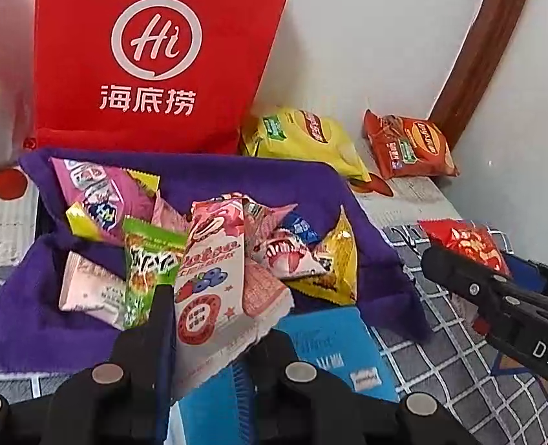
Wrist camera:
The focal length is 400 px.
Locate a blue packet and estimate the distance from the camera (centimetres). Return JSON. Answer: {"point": [343, 355], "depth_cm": 26.2}
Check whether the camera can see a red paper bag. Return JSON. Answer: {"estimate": true}
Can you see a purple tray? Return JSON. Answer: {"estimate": true}
